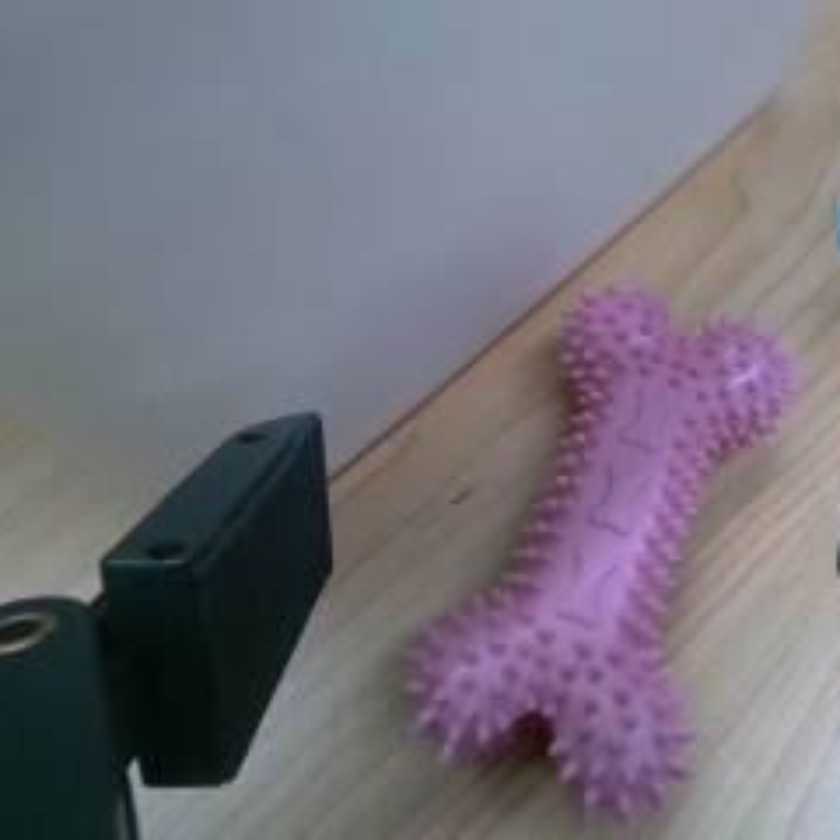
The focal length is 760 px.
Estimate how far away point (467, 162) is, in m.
0.150
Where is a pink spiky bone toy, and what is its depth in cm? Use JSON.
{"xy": [544, 656], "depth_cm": 14.4}
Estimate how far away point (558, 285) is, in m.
0.217
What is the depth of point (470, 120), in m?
0.144
